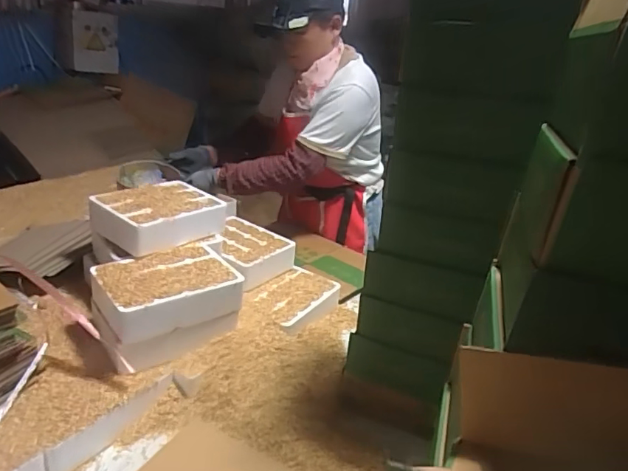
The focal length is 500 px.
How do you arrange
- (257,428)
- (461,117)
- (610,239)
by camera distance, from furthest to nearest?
(257,428)
(461,117)
(610,239)

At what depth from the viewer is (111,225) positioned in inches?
41.79

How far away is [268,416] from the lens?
0.932m

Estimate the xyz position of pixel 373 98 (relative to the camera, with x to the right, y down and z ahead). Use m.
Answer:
(0.176, -0.402, 1.458)

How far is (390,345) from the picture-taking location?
2.881 ft

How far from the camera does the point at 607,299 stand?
38.8 centimetres

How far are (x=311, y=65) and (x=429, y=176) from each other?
0.830 m

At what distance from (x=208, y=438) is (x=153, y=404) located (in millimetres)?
123

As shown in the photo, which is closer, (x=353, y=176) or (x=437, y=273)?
(x=437, y=273)

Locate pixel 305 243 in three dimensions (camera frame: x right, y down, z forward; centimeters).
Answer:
(-2.6, 2.4, 161.9)

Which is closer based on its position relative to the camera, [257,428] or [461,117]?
[461,117]

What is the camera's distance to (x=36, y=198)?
158.5 cm

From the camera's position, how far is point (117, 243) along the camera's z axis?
106.5 centimetres

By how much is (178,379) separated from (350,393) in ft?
1.075

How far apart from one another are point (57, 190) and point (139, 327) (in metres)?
0.982

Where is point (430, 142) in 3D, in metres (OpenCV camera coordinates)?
(0.172, -0.137, 0.733)

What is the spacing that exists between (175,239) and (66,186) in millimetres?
795

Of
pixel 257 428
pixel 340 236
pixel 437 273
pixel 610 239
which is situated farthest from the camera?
pixel 340 236

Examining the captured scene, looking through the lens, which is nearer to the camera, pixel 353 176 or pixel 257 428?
pixel 257 428

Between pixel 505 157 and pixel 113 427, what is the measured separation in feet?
2.611

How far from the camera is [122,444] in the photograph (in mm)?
870

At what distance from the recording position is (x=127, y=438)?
2.888ft

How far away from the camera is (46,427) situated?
2.627 feet
